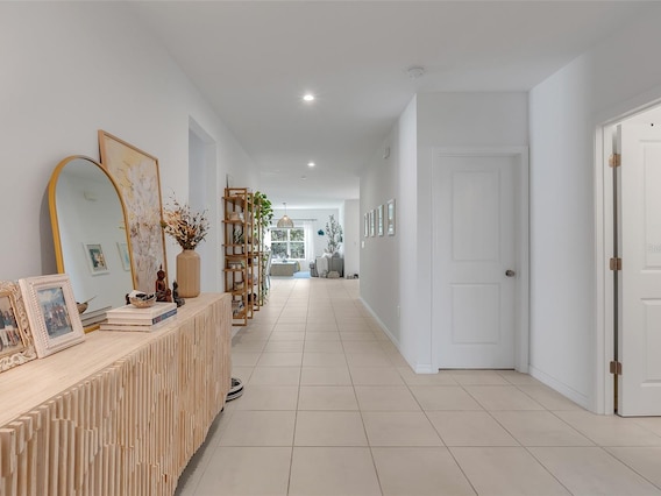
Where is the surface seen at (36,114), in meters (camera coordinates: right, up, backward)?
(-1.19, 0.54, -1.48)

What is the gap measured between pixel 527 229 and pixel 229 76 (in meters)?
3.20

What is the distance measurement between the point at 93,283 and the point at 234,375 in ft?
7.10

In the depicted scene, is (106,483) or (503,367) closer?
(106,483)

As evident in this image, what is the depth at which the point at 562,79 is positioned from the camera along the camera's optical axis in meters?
3.30

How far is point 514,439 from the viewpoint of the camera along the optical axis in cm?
251

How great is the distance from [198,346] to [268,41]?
2.19 metres

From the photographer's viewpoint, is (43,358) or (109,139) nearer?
(43,358)

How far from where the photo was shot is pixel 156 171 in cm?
260

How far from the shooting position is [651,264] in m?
2.87

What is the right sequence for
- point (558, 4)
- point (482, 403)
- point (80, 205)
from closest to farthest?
point (80, 205) → point (558, 4) → point (482, 403)

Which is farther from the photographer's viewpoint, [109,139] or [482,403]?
[482,403]

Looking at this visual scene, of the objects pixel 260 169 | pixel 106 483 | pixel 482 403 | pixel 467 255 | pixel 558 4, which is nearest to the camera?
pixel 106 483

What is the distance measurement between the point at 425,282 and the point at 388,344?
1396mm

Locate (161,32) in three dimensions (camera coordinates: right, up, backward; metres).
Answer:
(-1.18, 1.51, -2.58)

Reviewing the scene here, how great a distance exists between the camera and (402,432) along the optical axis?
2563 mm

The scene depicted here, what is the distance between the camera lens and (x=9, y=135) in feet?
4.43

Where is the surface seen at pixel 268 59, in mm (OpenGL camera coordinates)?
(-508, 1523, -3032)

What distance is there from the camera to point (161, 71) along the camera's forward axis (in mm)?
2716

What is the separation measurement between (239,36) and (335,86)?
46.2 inches

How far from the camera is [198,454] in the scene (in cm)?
224

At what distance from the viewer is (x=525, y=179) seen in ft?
12.5

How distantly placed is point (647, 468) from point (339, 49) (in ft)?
11.0
